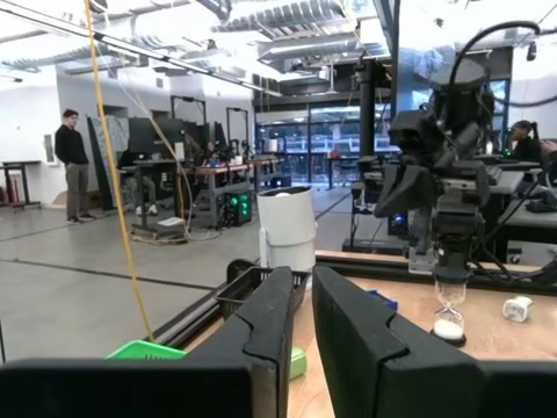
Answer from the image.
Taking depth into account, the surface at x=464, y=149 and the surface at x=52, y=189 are 6480 mm apart.
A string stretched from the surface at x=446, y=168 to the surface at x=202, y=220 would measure 4552 mm.
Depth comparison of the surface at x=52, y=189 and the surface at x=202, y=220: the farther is the surface at x=52, y=189.
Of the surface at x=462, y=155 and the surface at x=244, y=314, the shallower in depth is the surface at x=244, y=314.
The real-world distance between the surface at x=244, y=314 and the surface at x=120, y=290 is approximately 3036 mm.
